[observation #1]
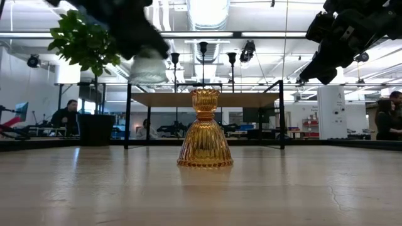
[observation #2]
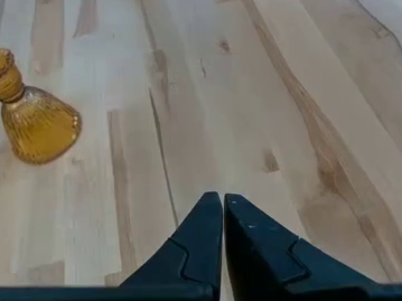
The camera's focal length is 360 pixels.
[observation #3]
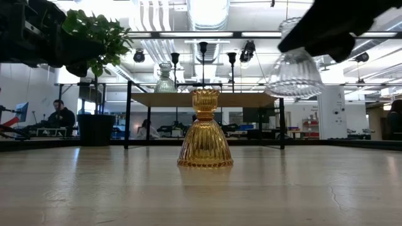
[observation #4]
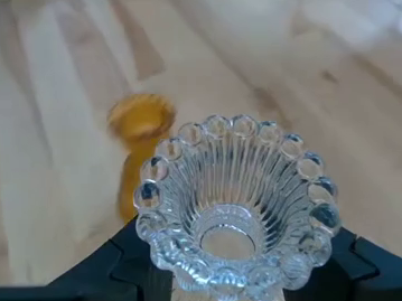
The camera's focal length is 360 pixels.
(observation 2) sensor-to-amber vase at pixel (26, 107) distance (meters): 0.303
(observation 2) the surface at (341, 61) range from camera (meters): 0.330
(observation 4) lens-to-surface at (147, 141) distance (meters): 0.207
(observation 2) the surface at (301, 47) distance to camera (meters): 0.349
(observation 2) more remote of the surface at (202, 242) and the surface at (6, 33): surface at (6, 33)
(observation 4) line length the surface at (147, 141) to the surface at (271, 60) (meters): 0.206
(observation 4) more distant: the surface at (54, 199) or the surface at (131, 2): surface at (131, 2)
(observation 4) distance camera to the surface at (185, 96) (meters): 0.341
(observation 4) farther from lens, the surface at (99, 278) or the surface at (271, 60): surface at (271, 60)
